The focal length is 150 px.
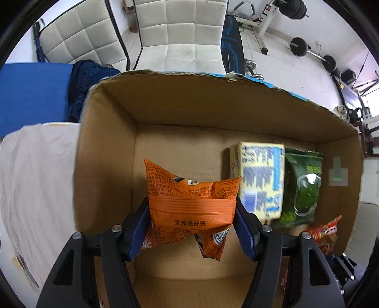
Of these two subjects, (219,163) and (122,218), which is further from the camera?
(219,163)

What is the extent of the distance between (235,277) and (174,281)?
96 mm

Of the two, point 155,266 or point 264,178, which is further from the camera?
point 155,266

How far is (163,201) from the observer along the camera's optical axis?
88mm

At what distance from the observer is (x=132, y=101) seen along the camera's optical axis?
0.370 ft

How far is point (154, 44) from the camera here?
0.505 m

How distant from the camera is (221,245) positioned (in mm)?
92

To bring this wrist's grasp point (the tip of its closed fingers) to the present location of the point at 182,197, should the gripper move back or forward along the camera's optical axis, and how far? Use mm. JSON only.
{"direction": "back", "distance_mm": 40}

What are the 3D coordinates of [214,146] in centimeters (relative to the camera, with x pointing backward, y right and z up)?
(-18.3, 3.0, 2.0)

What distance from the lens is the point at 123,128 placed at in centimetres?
13.9

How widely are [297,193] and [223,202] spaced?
12.5 cm

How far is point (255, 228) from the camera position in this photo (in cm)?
7.2

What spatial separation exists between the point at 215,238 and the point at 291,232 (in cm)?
18.7

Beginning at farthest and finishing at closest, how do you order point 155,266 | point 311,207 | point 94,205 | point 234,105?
1. point 155,266
2. point 311,207
3. point 234,105
4. point 94,205

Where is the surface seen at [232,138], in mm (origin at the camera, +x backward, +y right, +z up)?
(-186, 56, 31)

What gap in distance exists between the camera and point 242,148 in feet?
0.471

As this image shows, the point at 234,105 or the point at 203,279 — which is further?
the point at 203,279

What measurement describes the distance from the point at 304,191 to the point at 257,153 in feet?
0.279

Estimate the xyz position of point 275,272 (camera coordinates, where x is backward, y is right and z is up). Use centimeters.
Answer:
(-4.0, 3.6, -4.7)

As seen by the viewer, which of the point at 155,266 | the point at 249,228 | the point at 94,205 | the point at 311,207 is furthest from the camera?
the point at 155,266

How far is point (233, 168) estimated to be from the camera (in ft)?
0.533

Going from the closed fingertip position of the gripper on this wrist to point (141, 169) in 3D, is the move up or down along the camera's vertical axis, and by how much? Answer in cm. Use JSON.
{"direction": "up", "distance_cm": 2.5}

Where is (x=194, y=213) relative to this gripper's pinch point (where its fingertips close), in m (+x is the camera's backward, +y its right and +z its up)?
(0.045, 0.003, 0.003)

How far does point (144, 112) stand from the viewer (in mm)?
141

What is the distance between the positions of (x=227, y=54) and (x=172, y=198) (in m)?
1.116

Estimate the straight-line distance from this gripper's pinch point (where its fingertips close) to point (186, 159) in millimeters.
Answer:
63

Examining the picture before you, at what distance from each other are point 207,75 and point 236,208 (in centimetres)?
9.0
